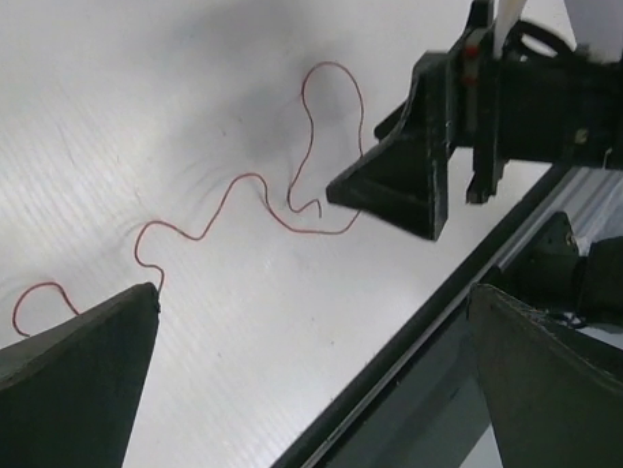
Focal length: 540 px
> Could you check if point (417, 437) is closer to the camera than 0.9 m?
yes
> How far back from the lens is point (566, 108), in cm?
26.1 cm
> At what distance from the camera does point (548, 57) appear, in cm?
26.6 cm
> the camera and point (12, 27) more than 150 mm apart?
yes
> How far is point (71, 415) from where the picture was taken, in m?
0.096 m
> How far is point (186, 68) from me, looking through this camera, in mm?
360 mm
